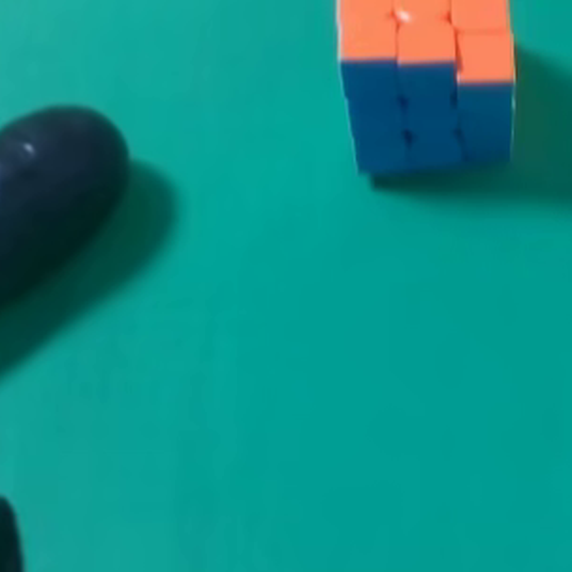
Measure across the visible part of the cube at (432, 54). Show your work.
Real size: about 5.7 cm
Edges: (339, 60), (511, 49)
Size in pixels = sqrt((511 - 339)^2 + (60 - 49)^2) = 172 px
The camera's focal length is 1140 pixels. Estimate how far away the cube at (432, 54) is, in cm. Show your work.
Depth = focal length * real size / size in pixels = 1140 * 5.7 / 172 = 37.8 cm
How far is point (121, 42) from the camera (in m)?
0.457
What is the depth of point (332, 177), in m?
0.425
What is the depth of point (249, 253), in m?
0.410
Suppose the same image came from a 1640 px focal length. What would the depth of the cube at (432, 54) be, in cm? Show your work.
Depth = focal length * real size / size in pixels = 1640 * 5.7 / 172 = 54.3 cm
